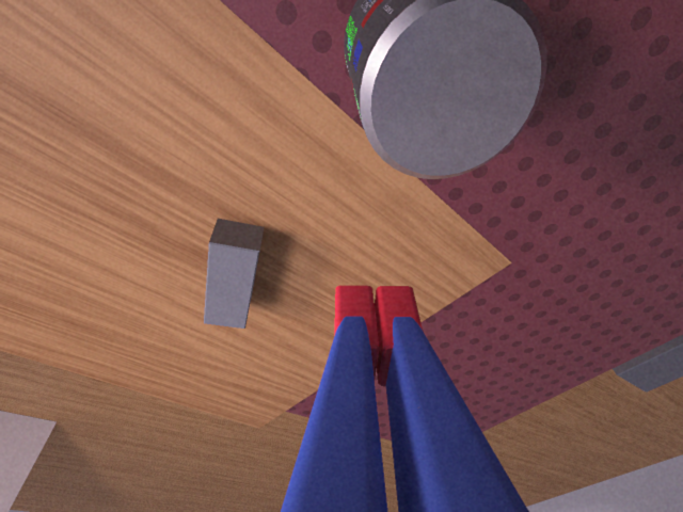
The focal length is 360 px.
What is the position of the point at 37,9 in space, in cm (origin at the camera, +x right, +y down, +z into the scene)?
(-17.1, -13.9, 20.4)

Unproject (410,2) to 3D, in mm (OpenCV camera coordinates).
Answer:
(24, -89, 127)

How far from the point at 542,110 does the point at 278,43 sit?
18.8cm

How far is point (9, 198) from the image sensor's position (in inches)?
11.03

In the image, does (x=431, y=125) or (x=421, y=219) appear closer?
(x=431, y=125)

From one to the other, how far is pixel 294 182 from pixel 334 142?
46mm

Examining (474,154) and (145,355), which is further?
(145,355)

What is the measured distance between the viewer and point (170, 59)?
8.83 inches

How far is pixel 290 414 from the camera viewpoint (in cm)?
233.0

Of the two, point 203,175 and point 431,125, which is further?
point 203,175

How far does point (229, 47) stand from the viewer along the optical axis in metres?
0.222

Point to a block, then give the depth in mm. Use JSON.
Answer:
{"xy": [231, 272], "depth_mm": 297}

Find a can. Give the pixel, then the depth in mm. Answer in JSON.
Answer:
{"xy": [444, 79], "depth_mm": 137}

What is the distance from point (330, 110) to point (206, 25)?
0.088 meters

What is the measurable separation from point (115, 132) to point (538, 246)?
365mm

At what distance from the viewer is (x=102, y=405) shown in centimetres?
213.1

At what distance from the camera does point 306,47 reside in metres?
0.225

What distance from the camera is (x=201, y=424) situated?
2.347 metres

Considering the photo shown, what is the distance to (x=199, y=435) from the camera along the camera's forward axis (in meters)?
2.454
